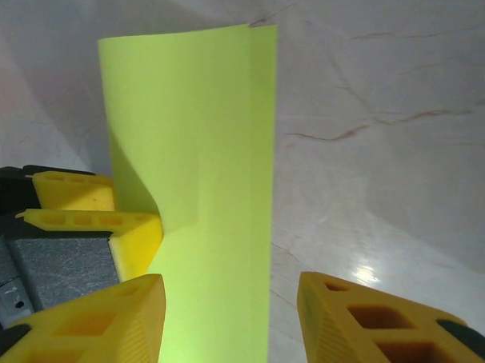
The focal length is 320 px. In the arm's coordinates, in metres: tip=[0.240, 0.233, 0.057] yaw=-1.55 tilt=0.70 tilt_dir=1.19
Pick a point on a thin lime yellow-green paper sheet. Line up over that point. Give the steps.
Thin lime yellow-green paper sheet: at (189, 95)
Spot straight below the gripper: (300, 237)
Offset right in the picture ≈ -0.056 m
Offset up in the picture ≈ 0.058 m
Picture right, in the arm's axes = (cos(yaw), sin(yaw)) = (cos(-1.55), sin(-1.55)) = (0.021, -1.000)
Picture up, in the arm's axes = (-sin(yaw), cos(yaw)) = (1.000, 0.021)
Move = offset right * picture right + offset up * picture up = -0.056 * (0.021, -1.000) + 0.058 * (1.000, 0.021) = (0.057, 0.057) m
New position = tip + move = (0.240, 0.233) + (0.057, 0.057) = (0.297, 0.290) m
Length of the move = sqrt(0.057^2 + 0.057^2) = 0.081 m
Lined up to begin with (within 0.02 m)? 0.081 >= 0.02, so no
